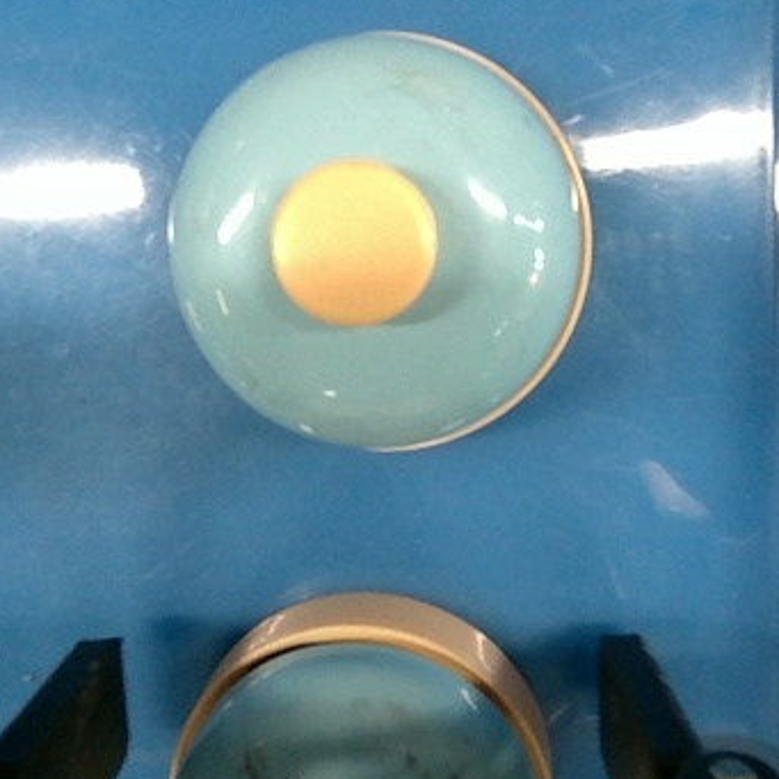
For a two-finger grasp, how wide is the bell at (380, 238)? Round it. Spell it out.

six centimetres

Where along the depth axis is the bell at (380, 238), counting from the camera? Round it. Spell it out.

ten centimetres

